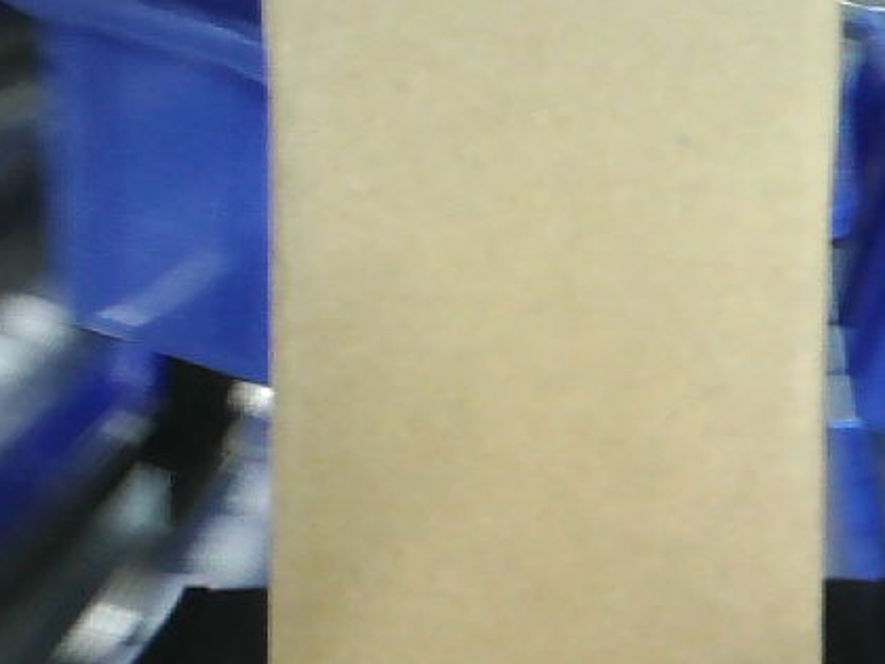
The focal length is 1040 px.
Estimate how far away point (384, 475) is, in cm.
9.2
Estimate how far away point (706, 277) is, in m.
0.09
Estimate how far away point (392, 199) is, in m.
0.09
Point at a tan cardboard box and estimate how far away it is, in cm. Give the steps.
Location: (553, 363)
Opposite edges: (277, 402), (822, 402)
Size in pixels = 822 - 277 = 545 px
True size ~ 4.8 cm
Distance from the camera = focal length * true size / size in pixels = 1040 * 4.8 / 545 = 9.2 cm
